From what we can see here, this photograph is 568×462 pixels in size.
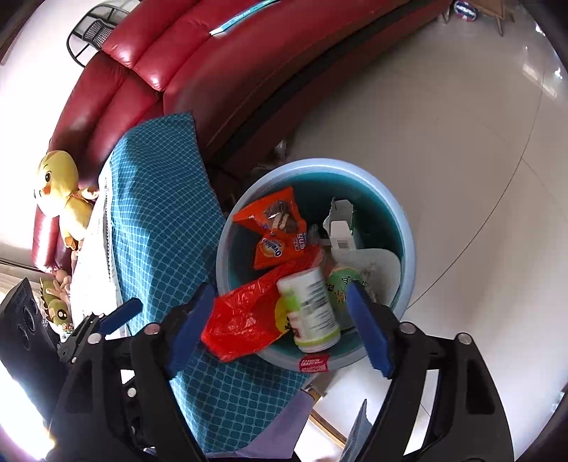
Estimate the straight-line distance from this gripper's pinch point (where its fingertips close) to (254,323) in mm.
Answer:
123

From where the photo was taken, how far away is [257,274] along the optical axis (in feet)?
1.033

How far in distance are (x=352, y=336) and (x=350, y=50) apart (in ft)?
2.440

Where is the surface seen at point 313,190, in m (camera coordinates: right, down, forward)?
(0.042, -0.049, 0.274)

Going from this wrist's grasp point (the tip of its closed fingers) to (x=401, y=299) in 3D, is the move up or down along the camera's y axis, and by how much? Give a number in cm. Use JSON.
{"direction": "down", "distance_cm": 2.4}

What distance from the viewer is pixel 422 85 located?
1.853ft

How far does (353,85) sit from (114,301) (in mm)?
1011

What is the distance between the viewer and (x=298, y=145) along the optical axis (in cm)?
77.7

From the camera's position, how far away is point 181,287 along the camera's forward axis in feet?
0.787

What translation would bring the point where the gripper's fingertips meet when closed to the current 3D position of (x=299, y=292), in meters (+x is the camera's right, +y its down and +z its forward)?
(0.018, 0.031, 0.097)

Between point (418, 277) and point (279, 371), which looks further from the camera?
point (418, 277)

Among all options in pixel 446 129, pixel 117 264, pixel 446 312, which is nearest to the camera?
pixel 117 264

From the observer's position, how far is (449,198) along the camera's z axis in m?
0.487

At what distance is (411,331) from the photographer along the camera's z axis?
70 millimetres

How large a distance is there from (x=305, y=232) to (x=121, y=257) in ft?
1.044

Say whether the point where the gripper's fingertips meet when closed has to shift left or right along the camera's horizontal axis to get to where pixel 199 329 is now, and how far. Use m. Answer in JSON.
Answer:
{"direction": "left", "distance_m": 0.041}

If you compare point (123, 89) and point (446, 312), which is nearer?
point (446, 312)

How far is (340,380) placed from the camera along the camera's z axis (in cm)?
52.9

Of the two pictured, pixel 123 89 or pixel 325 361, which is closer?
pixel 325 361

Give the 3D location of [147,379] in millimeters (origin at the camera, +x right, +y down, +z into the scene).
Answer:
(-43, 49, 48)

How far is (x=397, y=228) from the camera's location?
7.19 inches

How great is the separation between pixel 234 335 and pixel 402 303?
16.9cm

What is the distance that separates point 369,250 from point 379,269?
0.026 metres

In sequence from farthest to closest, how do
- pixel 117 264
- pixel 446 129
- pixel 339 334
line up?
pixel 446 129
pixel 117 264
pixel 339 334

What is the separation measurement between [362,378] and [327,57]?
0.948m

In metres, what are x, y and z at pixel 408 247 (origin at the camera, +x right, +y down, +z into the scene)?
(0.111, 0.016, 0.167)

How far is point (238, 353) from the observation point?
0.197 meters
